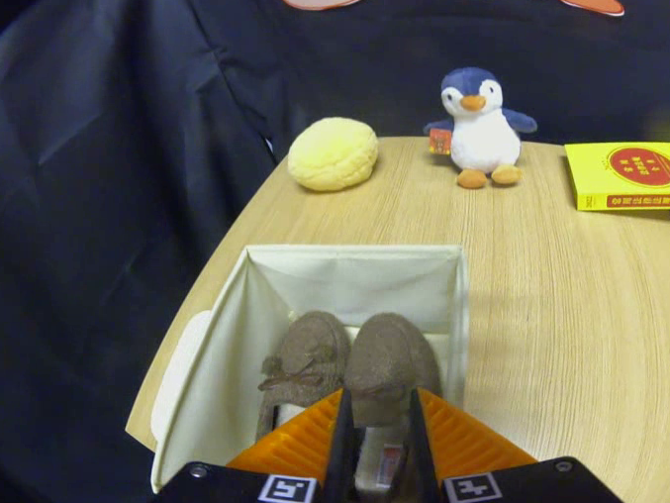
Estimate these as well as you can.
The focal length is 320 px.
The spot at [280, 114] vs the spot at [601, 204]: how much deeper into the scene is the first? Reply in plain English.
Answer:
My estimate is 56.1 cm.
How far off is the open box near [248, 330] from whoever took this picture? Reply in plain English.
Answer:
It's 28.3 cm away.
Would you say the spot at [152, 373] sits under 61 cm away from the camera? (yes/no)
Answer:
yes
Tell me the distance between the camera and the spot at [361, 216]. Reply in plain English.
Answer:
Estimated at 52.4 cm.
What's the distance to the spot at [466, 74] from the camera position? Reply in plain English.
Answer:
Roughly 40.5 cm.
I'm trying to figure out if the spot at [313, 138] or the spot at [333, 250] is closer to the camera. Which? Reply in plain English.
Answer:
Closer: the spot at [333, 250]
